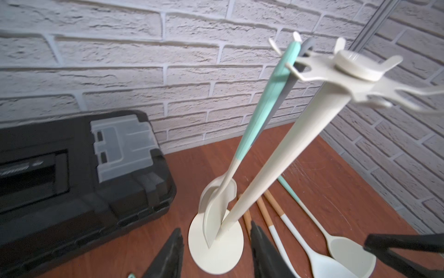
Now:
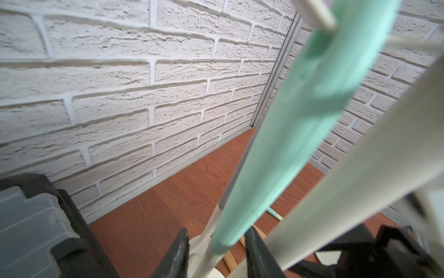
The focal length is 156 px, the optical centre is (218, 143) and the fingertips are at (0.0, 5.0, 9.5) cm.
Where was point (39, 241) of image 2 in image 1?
[144, 145]
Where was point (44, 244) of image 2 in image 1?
[147, 147]
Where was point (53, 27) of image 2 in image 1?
[169, 20]
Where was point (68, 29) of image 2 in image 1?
[176, 21]
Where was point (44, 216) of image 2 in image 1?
[146, 134]
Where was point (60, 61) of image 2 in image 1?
[167, 42]
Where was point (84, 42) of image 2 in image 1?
[182, 30]
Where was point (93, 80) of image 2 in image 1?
[181, 56]
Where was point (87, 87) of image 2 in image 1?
[177, 61]
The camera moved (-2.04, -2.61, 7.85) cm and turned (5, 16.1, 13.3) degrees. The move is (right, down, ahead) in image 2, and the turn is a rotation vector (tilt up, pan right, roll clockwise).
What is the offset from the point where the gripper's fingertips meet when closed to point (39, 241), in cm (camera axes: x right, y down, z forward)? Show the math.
Match in image 1: (144, 145)
Lens distortion: small, but non-square pixels can throw off triangulation
Estimated depth: about 15.9 cm
Right of the camera: about -18.4 cm
Down from the camera: about 9.4 cm
From the fingertips = (right, down, depth) - fingertips = (-18.4, 9.4, 15.9) - (0.0, 5.0, 9.5) = (-18.4, 4.4, 6.4) cm
Would the fingertips close on that exact spot? no
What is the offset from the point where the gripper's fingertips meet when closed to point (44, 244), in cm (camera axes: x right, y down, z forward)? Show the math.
Match in image 1: (147, 147)
Lens distortion: small, but non-square pixels can throw off triangulation
Estimated depth: about 15.8 cm
Right of the camera: about -17.8 cm
Down from the camera: about 9.6 cm
From the fingertips = (right, down, depth) - fingertips = (-17.8, 9.6, 15.8) - (0.0, 5.0, 9.5) = (-17.8, 4.6, 6.3) cm
Would the fingertips close on that exact spot? no
